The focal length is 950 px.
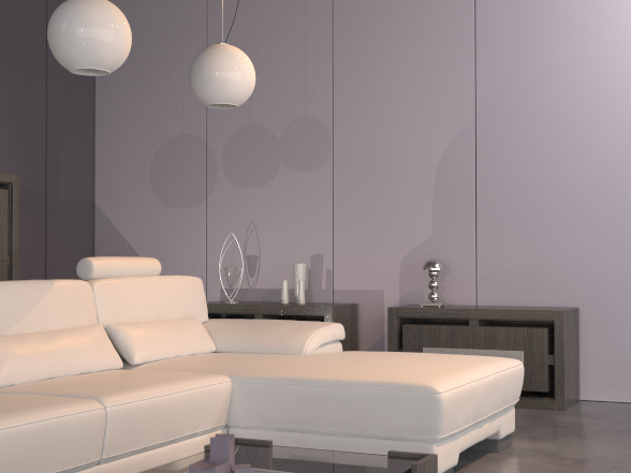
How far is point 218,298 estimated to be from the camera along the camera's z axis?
265 inches

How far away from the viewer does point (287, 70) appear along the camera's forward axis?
6.51 metres

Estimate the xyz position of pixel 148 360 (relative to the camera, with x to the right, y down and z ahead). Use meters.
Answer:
(-0.70, 0.53, 4.11)

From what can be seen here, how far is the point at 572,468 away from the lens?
3.74m

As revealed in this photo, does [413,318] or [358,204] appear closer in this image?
[413,318]

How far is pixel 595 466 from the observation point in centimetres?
377

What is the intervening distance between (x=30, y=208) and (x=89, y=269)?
2664mm

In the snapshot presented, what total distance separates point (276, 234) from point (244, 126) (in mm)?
796

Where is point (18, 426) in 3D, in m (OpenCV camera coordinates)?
(-0.85, 0.55, 2.82)

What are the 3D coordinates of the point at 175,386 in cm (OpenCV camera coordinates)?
(-50, 54, 349)

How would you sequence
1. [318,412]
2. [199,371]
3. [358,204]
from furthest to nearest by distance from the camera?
[358,204] > [199,371] > [318,412]

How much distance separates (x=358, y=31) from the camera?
20.5 ft

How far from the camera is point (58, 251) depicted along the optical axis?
22.8 feet

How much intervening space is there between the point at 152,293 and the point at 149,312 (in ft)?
0.32

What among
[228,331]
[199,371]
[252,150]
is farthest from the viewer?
[252,150]

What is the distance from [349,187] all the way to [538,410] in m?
1.96

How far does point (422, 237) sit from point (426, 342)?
78 centimetres

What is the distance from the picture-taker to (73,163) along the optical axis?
23.3 ft

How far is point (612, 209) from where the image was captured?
214 inches

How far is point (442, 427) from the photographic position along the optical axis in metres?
3.38

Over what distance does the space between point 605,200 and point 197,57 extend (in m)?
2.53

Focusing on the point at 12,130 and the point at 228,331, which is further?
the point at 12,130
